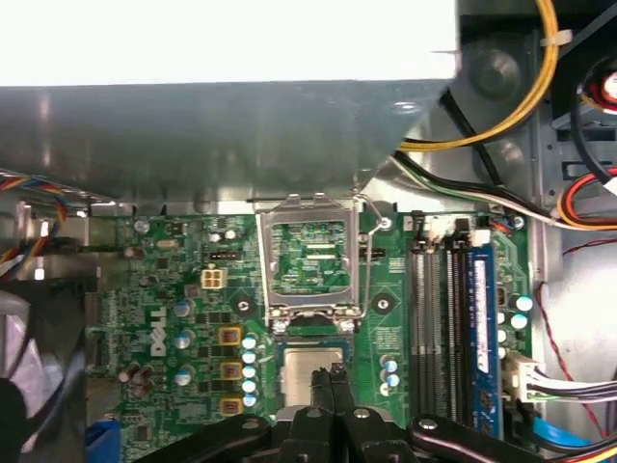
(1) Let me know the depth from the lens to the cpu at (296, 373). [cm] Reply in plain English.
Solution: 19.8 cm from the camera.
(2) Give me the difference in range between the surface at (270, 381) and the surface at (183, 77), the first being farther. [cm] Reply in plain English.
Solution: By about 13.5 cm.
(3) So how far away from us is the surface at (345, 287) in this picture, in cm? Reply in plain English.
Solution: The camera is 20.3 cm from the surface at (345, 287).
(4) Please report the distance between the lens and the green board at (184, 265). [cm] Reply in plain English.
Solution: Its depth is about 20.8 cm.
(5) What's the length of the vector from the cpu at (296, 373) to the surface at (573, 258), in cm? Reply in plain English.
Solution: roughly 17.2 cm
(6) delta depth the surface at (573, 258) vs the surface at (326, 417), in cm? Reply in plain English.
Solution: That's about 11.5 cm.
